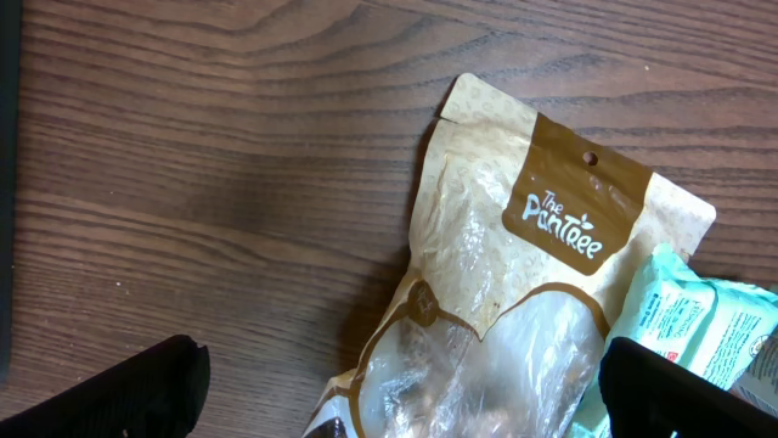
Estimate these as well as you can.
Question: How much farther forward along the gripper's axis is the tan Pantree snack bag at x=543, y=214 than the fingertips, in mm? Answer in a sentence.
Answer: Moving straight along its axis, the tool tip reaches the level of the tan Pantree snack bag after 94 millimeters.

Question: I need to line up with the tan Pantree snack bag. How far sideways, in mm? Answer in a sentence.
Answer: The TCP must translate sideways to align with the tan Pantree snack bag, by 71 millimeters to the right.

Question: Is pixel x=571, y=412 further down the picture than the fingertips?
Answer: Yes.

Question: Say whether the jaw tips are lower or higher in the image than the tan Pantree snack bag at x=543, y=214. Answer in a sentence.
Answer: In the image, the jaw tips appear lower than the tan Pantree snack bag at x=543, y=214.

